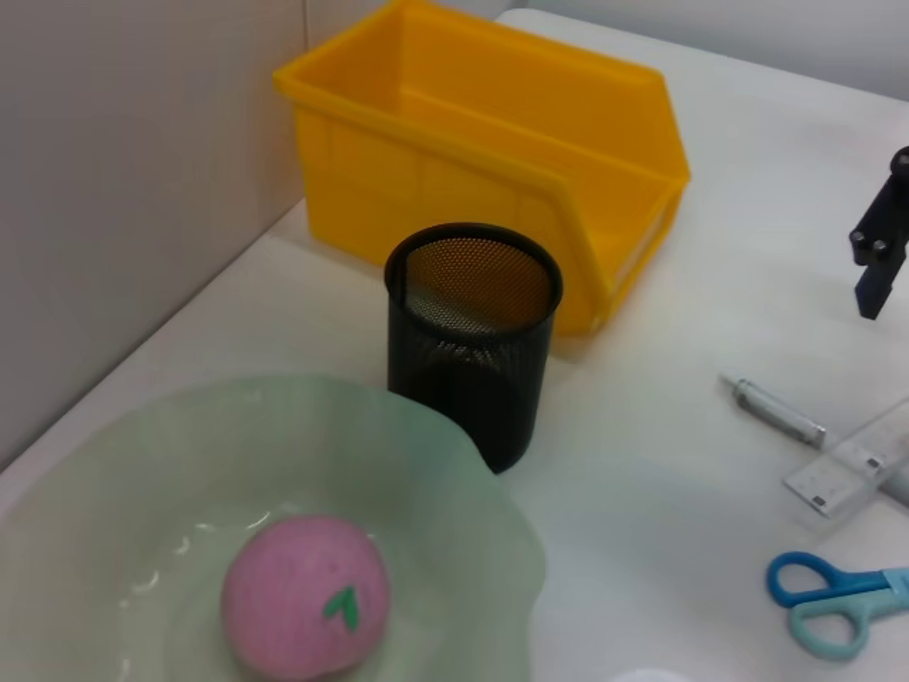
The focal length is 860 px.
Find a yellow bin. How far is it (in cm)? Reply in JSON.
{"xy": [441, 114], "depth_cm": 60.6}
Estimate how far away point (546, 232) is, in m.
0.47
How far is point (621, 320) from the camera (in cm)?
54.4
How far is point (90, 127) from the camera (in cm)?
40.9
